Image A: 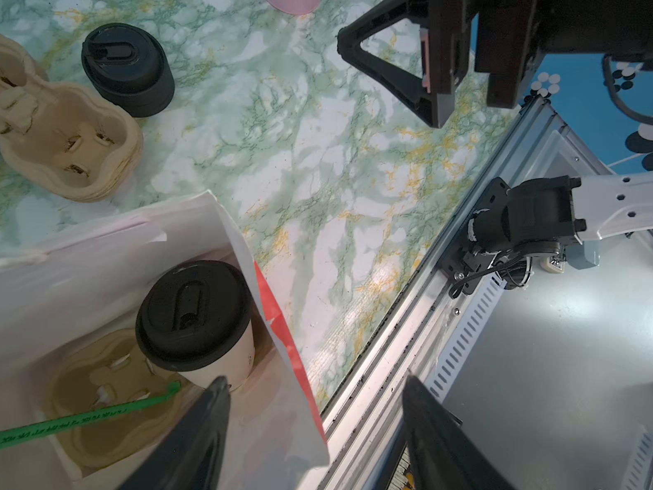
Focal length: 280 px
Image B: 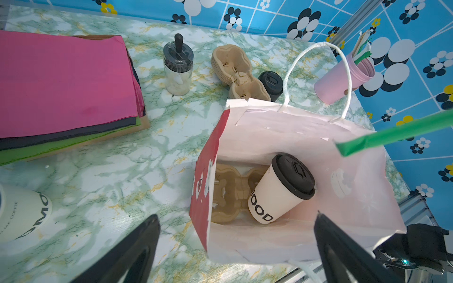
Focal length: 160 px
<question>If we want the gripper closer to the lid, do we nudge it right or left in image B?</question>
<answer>Right.</answer>
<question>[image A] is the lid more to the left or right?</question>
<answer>Left.</answer>
